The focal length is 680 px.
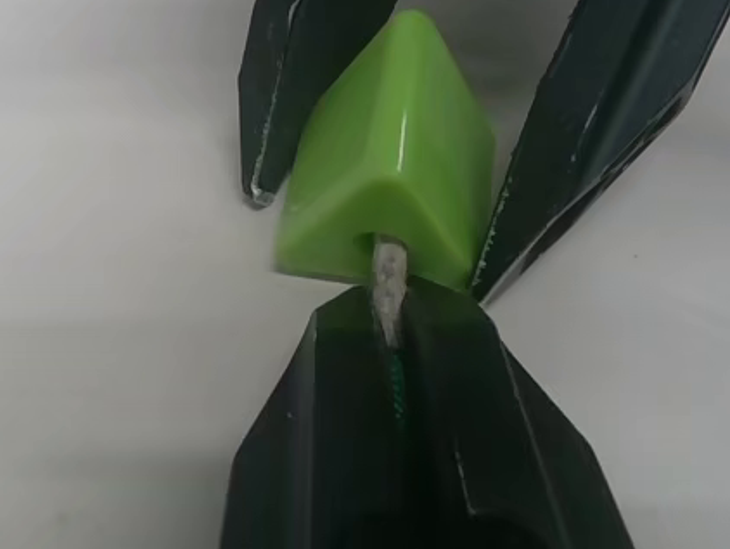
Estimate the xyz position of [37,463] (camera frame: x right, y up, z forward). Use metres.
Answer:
(-0.045, -0.026, 0.091)

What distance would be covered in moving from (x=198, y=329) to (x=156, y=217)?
2.2cm

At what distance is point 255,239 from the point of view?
0.11m

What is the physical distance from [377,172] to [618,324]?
4.4 cm

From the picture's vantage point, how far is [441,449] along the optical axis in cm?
6.4

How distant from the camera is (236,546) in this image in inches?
2.37

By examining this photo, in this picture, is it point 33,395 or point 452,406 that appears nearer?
point 452,406

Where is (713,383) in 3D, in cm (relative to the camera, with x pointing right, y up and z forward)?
(4.9, -1.5, 10.0)

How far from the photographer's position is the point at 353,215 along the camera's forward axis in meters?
0.09

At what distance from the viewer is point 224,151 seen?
11.8cm

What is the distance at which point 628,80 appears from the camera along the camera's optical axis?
8.2cm

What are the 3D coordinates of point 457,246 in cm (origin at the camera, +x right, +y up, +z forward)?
(1.2, 0.4, 9.4)

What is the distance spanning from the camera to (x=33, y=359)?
0.323 ft

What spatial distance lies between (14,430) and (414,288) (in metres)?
0.06

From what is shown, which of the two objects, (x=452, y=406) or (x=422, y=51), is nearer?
(x=452, y=406)

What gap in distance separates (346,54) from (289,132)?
1.7 centimetres

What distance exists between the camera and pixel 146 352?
3.91 inches

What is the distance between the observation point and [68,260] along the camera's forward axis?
107mm

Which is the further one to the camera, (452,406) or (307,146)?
(307,146)

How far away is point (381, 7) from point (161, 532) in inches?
3.49

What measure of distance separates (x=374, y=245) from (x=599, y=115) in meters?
0.03
